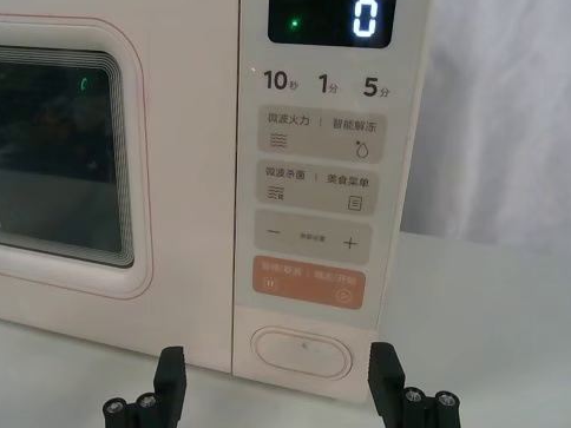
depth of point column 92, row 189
26.2 cm

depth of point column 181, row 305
27.4 cm

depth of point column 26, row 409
26.2 cm

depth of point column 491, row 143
54.8 cm

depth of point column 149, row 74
22.3 cm

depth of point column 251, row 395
29.0 cm

